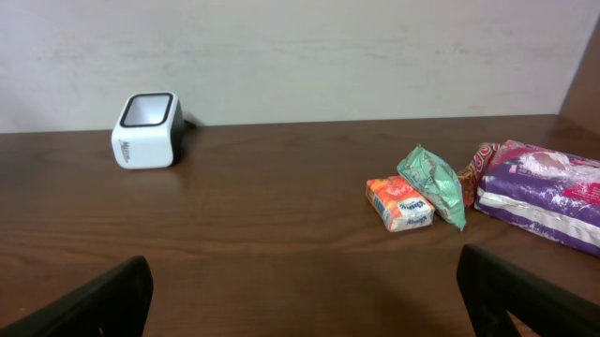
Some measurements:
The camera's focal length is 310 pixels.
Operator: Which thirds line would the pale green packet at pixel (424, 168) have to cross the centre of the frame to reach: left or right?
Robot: left
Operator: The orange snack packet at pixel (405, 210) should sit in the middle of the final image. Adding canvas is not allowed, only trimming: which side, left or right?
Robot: left
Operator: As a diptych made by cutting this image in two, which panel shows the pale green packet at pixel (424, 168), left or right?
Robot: right
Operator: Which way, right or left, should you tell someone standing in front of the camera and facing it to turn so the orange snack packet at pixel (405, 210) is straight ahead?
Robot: left
